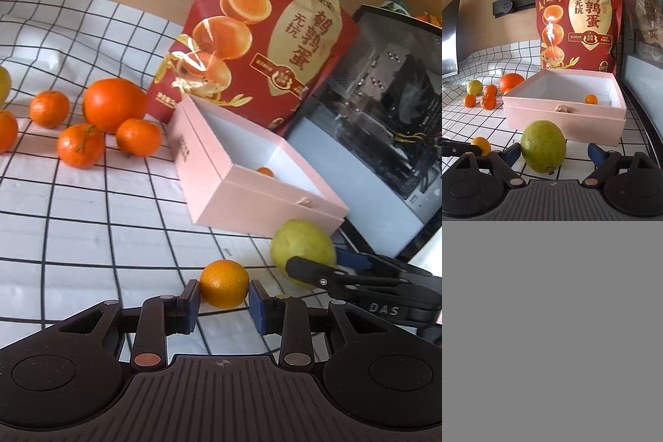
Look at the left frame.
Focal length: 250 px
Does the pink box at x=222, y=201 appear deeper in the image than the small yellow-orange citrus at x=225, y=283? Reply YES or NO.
YES
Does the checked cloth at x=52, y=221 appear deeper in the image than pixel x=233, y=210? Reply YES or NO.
NO
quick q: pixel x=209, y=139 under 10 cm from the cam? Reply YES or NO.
NO
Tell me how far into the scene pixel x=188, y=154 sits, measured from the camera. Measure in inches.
I'd say 10.4 in.
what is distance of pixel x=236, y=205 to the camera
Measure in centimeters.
22.9 cm, roughly.
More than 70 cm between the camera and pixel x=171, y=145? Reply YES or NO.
NO
